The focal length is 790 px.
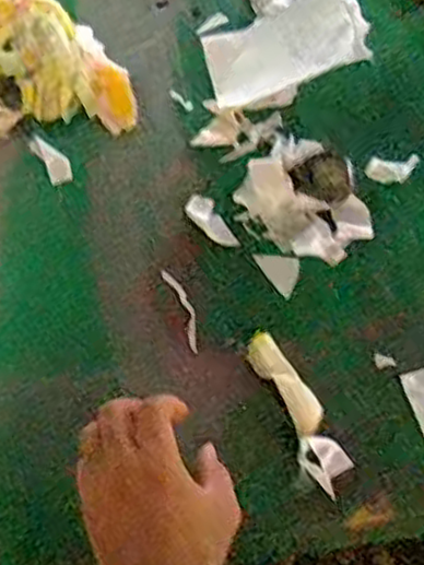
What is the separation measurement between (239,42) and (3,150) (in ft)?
0.874

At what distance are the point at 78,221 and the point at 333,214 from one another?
0.786 feet

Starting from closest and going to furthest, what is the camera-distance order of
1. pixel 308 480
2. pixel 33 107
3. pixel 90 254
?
pixel 308 480 → pixel 90 254 → pixel 33 107

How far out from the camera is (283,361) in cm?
65.6

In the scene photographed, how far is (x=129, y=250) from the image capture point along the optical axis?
0.724 meters

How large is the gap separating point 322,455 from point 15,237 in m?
0.346

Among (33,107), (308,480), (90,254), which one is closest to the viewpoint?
(308,480)

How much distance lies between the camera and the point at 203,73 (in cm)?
81.0

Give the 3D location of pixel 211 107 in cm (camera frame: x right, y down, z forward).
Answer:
(-0.1, -17.7, 79.3)

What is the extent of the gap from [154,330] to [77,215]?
0.467 ft

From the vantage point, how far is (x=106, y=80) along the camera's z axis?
792 mm

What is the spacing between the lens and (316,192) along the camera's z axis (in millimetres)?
725

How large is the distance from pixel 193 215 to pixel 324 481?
0.883ft

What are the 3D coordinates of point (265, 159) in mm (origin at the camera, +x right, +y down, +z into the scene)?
(50, -116, 737)

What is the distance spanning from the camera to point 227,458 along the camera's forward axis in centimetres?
66.0

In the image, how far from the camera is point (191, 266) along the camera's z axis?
0.713 metres

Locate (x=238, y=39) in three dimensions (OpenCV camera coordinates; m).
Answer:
(0.028, -0.252, 0.814)

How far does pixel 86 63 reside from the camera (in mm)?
785

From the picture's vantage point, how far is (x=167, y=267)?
0.714 meters

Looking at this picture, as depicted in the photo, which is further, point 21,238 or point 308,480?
point 21,238

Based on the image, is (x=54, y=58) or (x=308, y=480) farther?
(x=54, y=58)

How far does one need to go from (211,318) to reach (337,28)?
323mm
